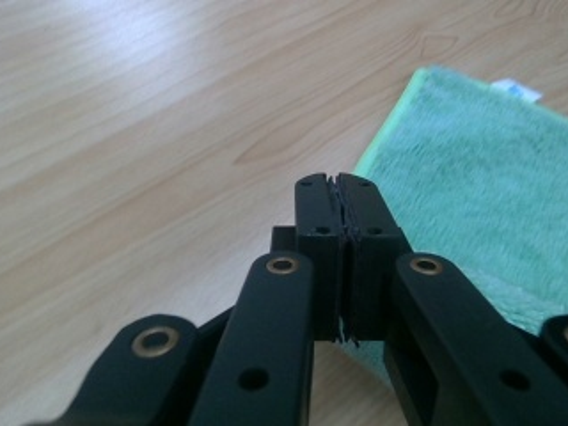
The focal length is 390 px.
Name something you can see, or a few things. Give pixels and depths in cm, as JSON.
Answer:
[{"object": "small white tag", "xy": [519, 86], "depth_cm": 20.4}]

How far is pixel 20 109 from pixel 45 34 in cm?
5.2

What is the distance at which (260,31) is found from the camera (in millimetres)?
218

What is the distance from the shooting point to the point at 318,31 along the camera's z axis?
0.722ft

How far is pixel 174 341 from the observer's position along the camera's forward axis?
0.202 feet

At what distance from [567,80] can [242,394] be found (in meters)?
0.251

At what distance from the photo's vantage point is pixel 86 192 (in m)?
0.168

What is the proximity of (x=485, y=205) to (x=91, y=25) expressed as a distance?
0.738 ft

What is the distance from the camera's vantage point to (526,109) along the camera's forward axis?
19.4 cm

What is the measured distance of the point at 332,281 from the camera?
84 mm

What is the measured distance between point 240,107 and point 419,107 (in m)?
0.090

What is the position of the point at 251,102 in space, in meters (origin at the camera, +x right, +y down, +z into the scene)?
(-0.016, -0.055, 0.194)

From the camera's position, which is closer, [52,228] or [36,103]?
[52,228]

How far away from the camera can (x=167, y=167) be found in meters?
0.175

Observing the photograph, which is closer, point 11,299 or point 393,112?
point 11,299

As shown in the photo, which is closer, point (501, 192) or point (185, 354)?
point (185, 354)

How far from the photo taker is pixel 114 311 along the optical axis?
14.5 centimetres

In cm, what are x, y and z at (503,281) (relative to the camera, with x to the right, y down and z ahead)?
(9.0, 2.8, 15.3)
